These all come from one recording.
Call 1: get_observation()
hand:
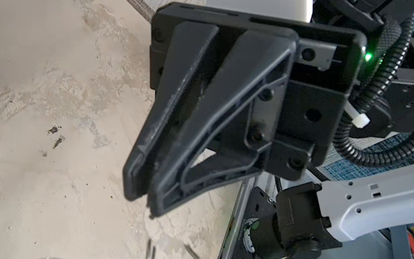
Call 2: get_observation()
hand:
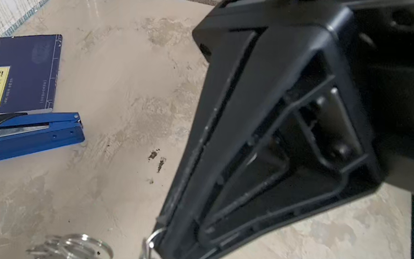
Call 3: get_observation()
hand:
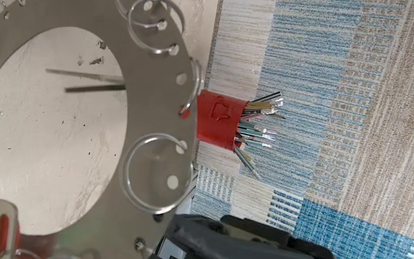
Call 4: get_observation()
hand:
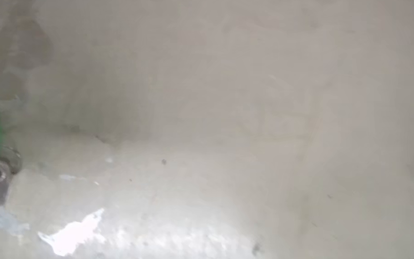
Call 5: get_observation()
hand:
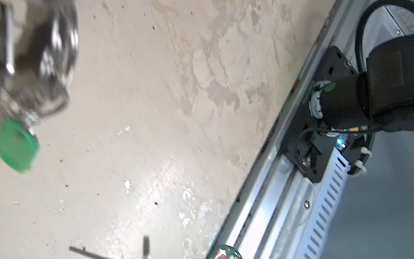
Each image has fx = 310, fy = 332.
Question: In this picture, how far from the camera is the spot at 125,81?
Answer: 11.7 inches

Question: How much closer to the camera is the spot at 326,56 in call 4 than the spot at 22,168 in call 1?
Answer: 7.4 inches

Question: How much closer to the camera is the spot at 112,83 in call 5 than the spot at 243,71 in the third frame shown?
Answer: 16.7 inches

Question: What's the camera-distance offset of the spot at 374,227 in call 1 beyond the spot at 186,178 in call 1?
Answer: 12.3 inches

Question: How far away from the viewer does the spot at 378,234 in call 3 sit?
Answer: 27.3 inches

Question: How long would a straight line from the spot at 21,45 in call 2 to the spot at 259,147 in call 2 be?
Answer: 23.2 inches

